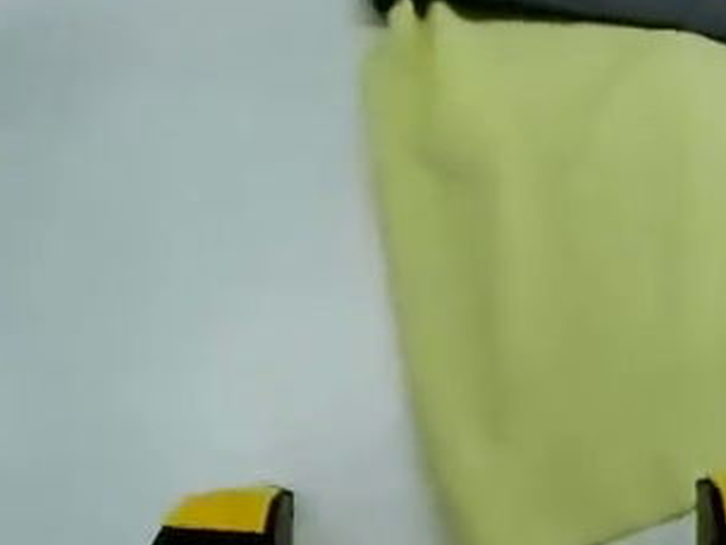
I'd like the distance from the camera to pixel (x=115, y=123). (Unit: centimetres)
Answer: About 20.1 centimetres.
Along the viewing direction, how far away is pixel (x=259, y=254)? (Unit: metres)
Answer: About 0.168 metres.
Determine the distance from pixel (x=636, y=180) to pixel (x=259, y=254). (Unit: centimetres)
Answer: About 14.8 centimetres.
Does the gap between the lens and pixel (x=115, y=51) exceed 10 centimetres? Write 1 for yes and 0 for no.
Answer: 1
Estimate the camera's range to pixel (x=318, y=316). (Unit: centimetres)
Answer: About 15.7 centimetres.
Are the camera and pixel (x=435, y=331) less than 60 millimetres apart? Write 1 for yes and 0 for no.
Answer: 0
